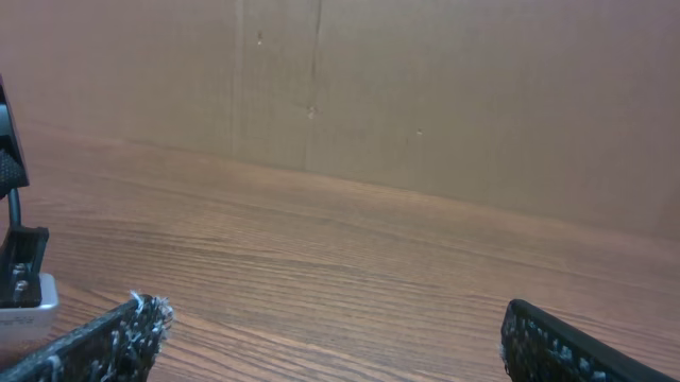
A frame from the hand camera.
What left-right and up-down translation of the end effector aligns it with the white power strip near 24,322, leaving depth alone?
left by 0.191 m, down by 0.090 m
